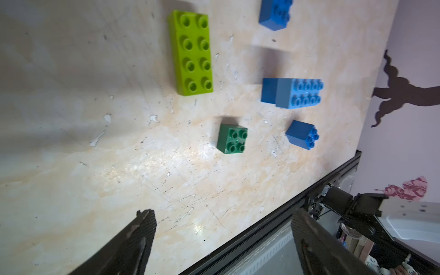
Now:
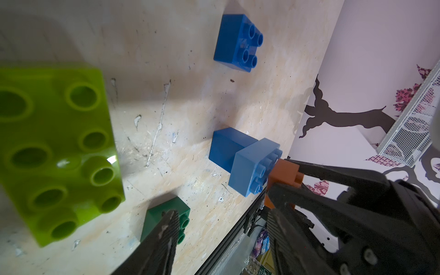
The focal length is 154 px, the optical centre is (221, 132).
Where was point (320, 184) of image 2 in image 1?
[412, 183]
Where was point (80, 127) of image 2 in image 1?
[201, 39]
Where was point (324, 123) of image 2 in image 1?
[405, 104]
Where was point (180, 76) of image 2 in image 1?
[238, 32]
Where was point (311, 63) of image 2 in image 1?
[369, 34]
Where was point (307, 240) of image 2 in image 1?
moved
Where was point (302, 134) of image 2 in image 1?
[375, 122]
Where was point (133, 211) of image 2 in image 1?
[213, 119]
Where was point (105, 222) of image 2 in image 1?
[201, 117]
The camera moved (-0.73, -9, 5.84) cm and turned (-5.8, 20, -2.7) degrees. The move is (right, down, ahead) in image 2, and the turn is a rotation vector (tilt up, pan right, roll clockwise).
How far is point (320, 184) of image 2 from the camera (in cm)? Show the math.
Match in image 1: (412, 183)
Lens distortion: small
Without the rotation = (412, 183) rotated by (5.8, -20, 2.7) degrees = (310, 161)
Shift in y = 161 - 184 = -23 px
Pixels from centre = 161 - 132 = 29 px
Depth = (focal length * move down - pixels from centre * move ahead) / shift = (154 * (-9) - 29 * 5.84) / (-23) = (-1386 - 169.36) / (-23) = -1555.36 / (-23) = 67.6 cm
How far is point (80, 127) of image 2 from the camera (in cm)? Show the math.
Match in image 1: (201, 39)
Lens distortion: small, but non-square pixels can throw off triangulation
Depth ≈ 5.6 cm
